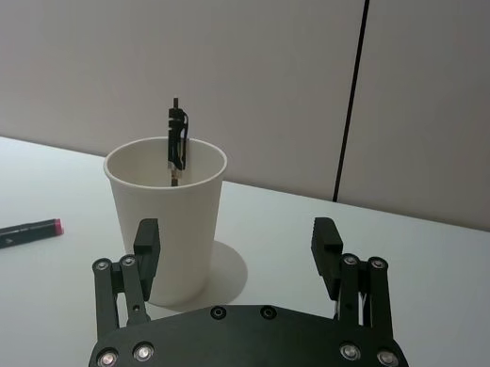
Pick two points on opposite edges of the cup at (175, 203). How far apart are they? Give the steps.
True size ~ 12.6 cm
Edges: (158, 137), (198, 291)
Apparent size = sqrt((198 - 158)**2 + (291 - 137)**2) = 159 px
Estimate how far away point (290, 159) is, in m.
0.441
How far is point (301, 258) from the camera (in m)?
0.343
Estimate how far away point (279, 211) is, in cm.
41.7
